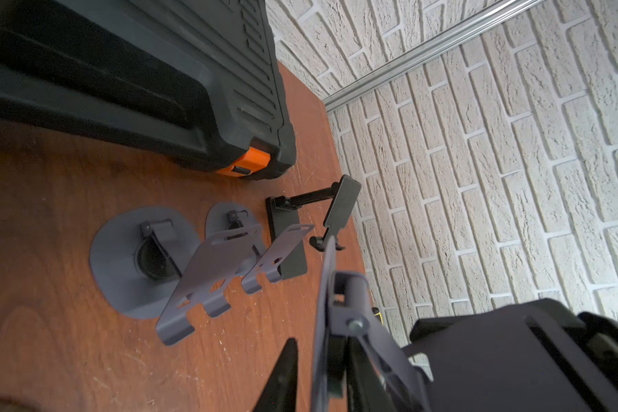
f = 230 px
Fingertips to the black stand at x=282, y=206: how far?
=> 26.3 cm
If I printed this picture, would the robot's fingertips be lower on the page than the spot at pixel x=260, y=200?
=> yes
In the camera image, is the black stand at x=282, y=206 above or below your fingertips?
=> above
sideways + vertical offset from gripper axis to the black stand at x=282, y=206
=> left: 6.2 cm, down: 6.1 cm
